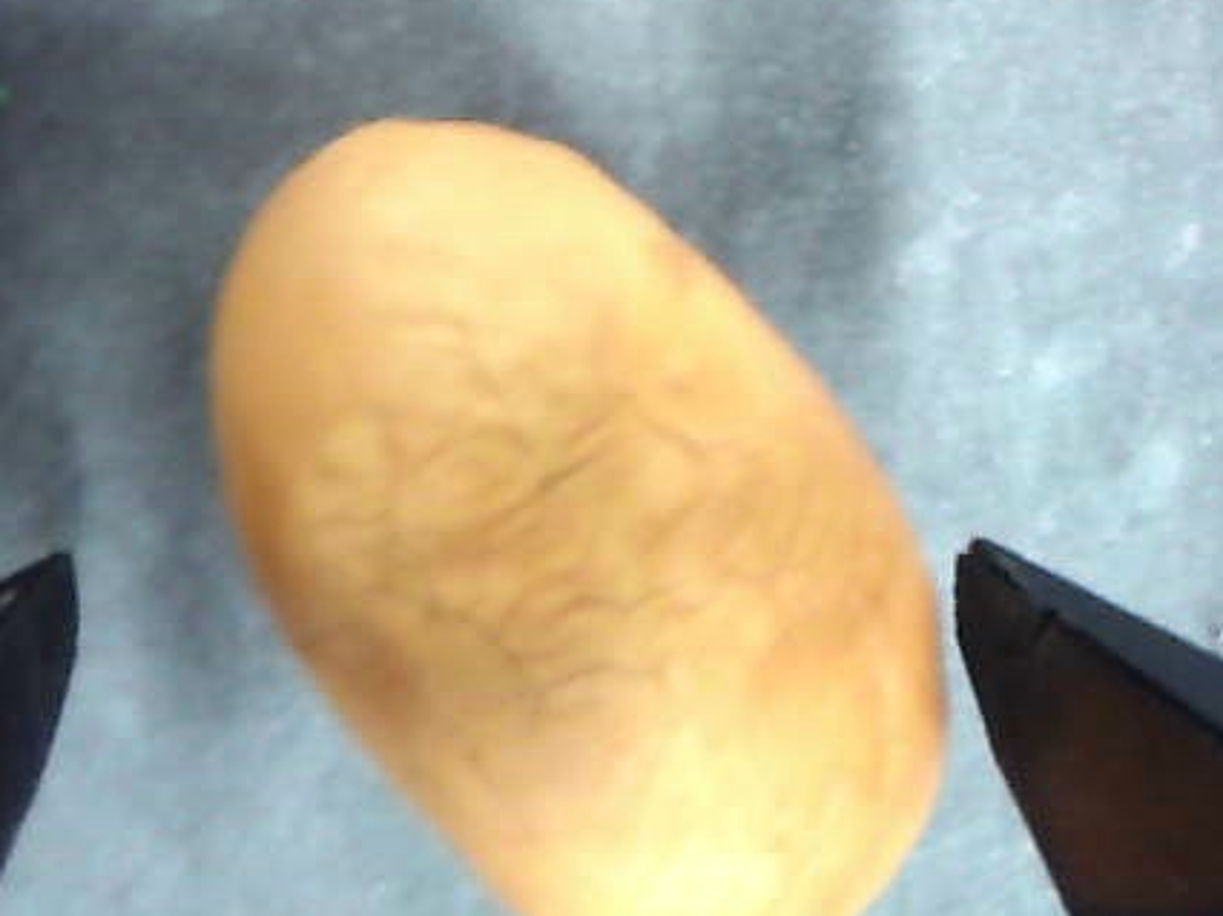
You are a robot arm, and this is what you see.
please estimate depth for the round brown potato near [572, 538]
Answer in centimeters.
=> Approximately 10.9 cm
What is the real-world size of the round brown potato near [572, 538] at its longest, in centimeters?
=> Approximately 8.5 cm
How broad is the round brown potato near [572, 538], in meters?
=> Approximately 0.054 m
